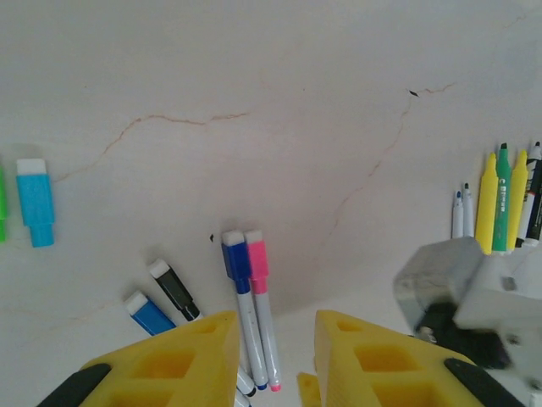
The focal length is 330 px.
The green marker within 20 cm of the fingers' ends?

no

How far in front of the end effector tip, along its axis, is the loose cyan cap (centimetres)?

I'd say 7.0 cm.

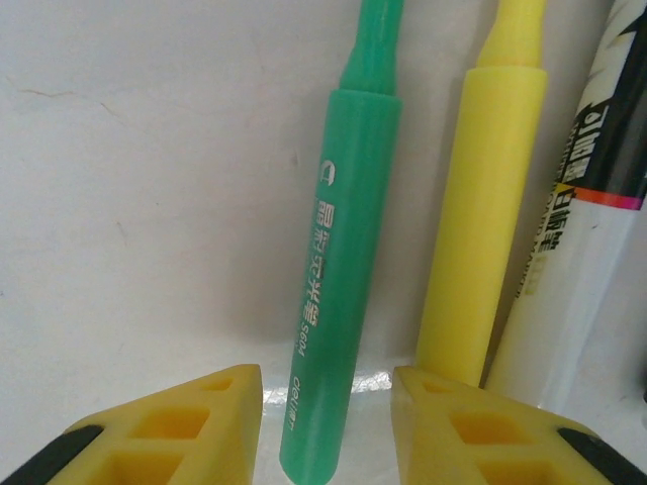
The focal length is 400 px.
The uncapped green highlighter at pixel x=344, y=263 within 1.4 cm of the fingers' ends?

no

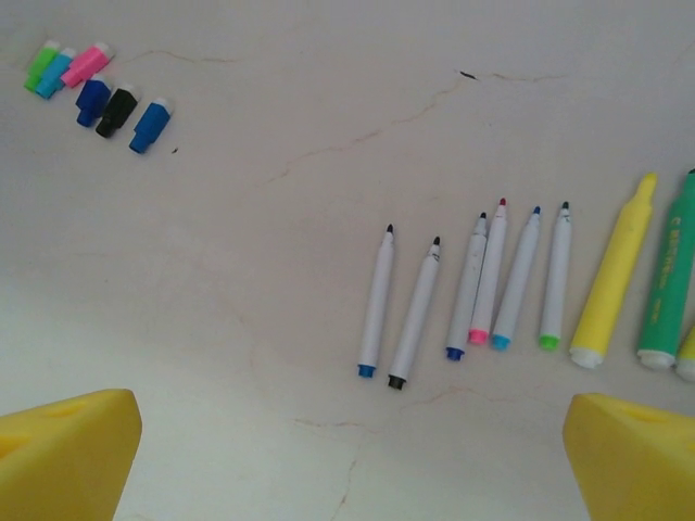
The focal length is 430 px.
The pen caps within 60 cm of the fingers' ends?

yes

